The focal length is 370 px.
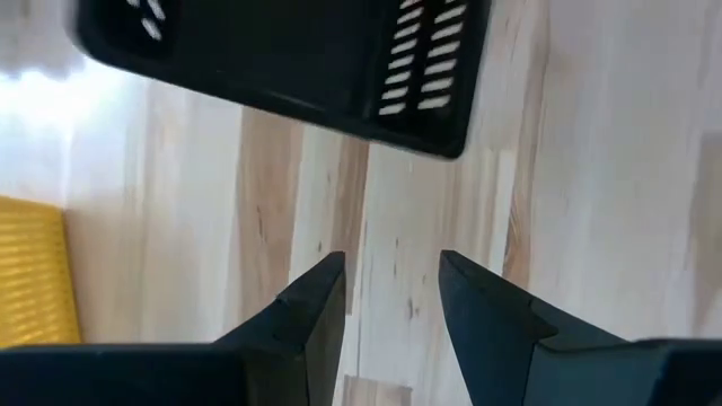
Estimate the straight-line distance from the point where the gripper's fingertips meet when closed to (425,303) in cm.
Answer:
12.6

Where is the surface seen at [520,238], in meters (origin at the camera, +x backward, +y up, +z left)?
(-0.215, -0.019, -0.092)

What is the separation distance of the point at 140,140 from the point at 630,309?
33.1 centimetres

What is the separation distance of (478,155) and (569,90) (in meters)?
0.06

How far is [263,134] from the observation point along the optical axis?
0.788 ft

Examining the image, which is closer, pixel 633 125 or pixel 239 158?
pixel 633 125

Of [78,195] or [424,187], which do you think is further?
[78,195]

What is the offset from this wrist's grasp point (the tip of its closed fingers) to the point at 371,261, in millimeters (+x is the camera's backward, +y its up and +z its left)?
(-121, -15, 5)

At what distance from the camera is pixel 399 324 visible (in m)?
0.23

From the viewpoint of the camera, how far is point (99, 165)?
0.861ft

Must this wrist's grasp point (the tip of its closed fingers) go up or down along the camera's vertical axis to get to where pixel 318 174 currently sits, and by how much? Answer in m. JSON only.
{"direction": "up", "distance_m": 0.040}

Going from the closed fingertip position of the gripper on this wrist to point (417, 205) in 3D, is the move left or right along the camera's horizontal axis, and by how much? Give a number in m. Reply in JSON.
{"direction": "right", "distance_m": 0.023}

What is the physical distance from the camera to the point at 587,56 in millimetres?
205

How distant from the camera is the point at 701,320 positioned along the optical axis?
200 millimetres

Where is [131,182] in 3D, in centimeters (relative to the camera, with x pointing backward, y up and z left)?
(-25.8, 1.7, 16.6)

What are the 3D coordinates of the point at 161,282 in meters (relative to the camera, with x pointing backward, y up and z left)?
(-0.256, -0.054, 0.143)

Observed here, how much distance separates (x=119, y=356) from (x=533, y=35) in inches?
9.52

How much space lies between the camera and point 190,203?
0.823ft

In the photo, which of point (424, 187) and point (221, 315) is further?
point (221, 315)

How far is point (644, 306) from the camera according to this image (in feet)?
0.67

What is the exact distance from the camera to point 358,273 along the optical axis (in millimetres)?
232

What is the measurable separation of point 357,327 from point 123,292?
17.3 centimetres

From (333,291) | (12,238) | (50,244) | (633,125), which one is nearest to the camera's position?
(333,291)

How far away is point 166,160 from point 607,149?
280 millimetres

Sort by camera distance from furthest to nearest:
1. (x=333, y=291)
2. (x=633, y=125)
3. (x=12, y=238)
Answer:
(x=12, y=238) > (x=633, y=125) > (x=333, y=291)

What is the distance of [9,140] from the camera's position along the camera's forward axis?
27.5 cm

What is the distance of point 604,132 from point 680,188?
5.1 cm
